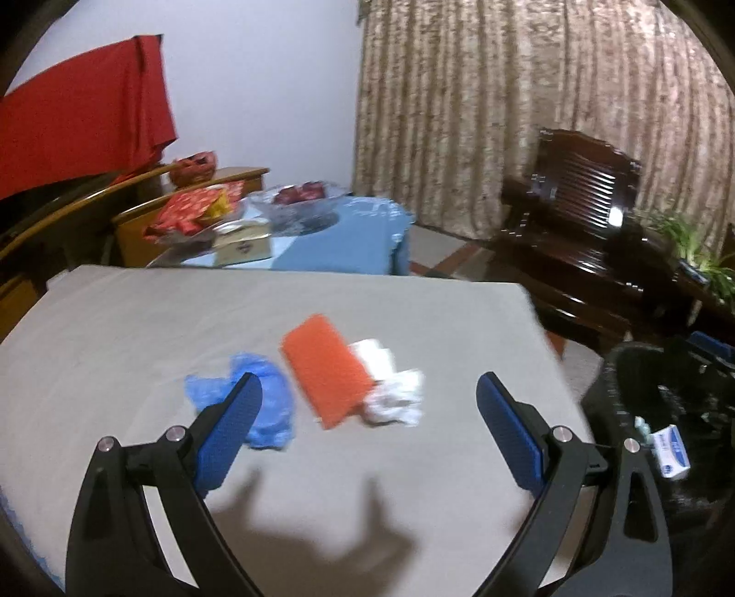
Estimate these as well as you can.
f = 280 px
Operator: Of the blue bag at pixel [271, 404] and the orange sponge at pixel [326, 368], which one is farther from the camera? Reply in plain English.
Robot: That's the orange sponge.
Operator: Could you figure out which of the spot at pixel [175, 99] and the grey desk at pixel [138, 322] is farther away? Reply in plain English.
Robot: Farther: the spot at pixel [175, 99]
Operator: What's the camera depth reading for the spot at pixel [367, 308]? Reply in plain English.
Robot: Depth: 410 millimetres.
